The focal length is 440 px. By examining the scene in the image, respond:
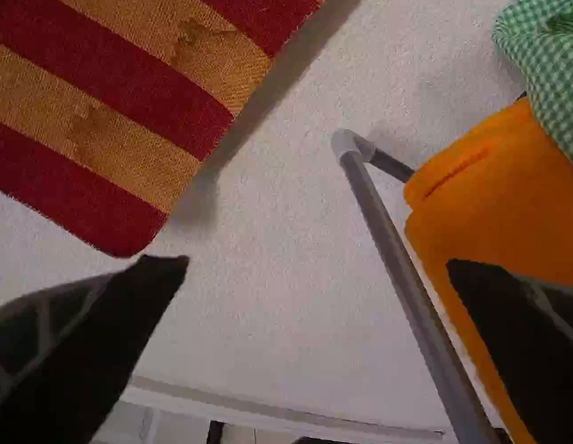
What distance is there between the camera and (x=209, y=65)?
0.277m

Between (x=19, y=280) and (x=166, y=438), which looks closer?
(x=19, y=280)

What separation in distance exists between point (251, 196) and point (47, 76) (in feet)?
0.584

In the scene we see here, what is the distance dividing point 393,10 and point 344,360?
0.431 meters

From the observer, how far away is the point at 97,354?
0.287ft

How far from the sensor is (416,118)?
0.337 m

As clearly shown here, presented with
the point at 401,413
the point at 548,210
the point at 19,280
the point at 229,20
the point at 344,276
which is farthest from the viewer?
the point at 401,413

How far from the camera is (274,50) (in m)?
0.264

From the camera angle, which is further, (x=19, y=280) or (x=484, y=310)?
(x=19, y=280)

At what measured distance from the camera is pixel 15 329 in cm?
7.8

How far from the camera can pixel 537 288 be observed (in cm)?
8.5

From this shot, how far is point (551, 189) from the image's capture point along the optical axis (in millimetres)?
171

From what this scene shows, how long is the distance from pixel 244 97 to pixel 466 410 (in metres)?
0.219

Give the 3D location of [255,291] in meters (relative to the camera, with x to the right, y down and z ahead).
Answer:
(-0.031, 0.072, 0.452)

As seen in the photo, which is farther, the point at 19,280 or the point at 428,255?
the point at 19,280

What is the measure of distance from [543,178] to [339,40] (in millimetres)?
172

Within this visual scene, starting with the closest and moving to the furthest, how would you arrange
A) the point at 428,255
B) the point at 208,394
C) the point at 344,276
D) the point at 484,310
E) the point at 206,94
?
the point at 484,310, the point at 428,255, the point at 206,94, the point at 344,276, the point at 208,394

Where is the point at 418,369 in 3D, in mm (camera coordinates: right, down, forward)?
(181, 208, 608)

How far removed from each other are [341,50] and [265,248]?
0.652 ft

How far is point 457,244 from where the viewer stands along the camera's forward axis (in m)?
0.206

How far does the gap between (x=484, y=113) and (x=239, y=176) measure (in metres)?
0.211

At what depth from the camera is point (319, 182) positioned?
371mm

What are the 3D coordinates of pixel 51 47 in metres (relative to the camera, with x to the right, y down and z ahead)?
(-0.151, -0.108, 0.259)
